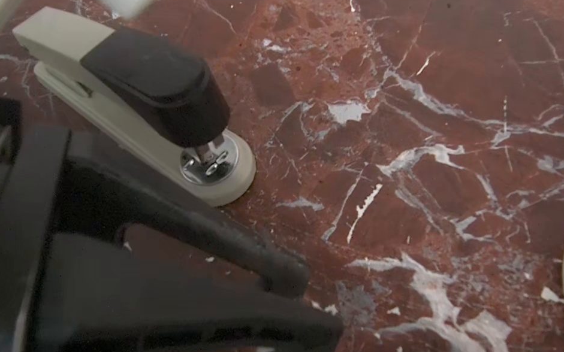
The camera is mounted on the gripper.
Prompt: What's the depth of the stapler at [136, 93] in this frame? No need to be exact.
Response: 16 centimetres.

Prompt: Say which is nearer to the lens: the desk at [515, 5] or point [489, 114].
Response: Point [489, 114] is the nearer one.

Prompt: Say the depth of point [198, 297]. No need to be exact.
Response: 8 centimetres, roughly.

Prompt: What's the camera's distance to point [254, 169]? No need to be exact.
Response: I'd say 20 centimetres.

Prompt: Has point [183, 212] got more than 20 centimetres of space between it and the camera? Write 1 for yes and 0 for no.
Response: 0

